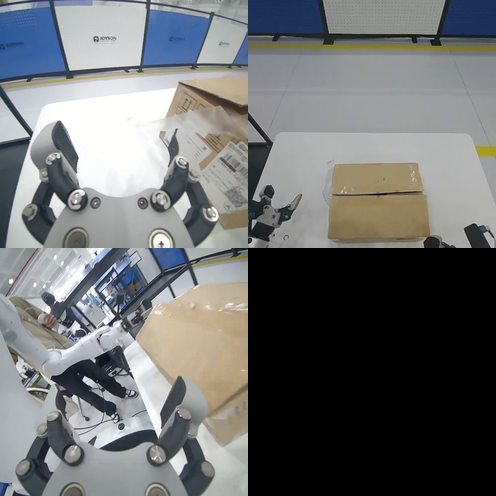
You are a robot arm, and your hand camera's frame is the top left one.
The distance between the camera and the spot at pixel [201, 138] comes out to 20.0 cm.
Measured from the camera, the box at [213, 93] is 16.1 cm away.
The camera is separated from the spot at pixel [216, 120] by 16.2 cm.
The spot at pixel [18, 74] is at a depth of 176.8 cm.
The distance between the lens and the spot at pixel [134, 52] is 213.7 cm.
The distance of the spot at pixel [121, 18] from the box at [213, 93] is about 227.6 cm.
From where the picture was taken, the spot at pixel [189, 141] is about 22.6 cm away.
